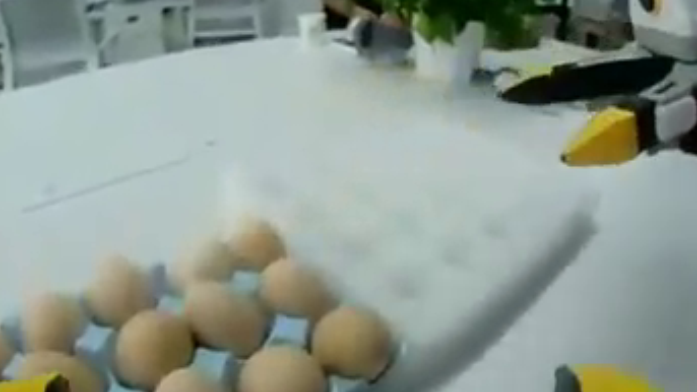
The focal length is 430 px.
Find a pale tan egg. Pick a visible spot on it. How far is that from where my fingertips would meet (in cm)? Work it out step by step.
Where the fingertips would meet: at (295, 342), depth ~ 12.4 cm
Pale tan egg: at (230, 321), depth ~ 20.8 cm
Ahead = object depth - fingertip depth = 20.8 - 12.4 = 8.4 cm
Right of the fingertips ~ -3.5 cm
Down from the fingertips ~ 2.3 cm
Distance = sqrt(ahead**2 + right**2 + down**2) = sqrt(8.4**2 + (-3.5)**2 + 2.3**2) = 9.4 cm
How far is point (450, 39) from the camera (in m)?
0.71
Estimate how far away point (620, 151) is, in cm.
16.9
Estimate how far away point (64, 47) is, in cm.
167.5
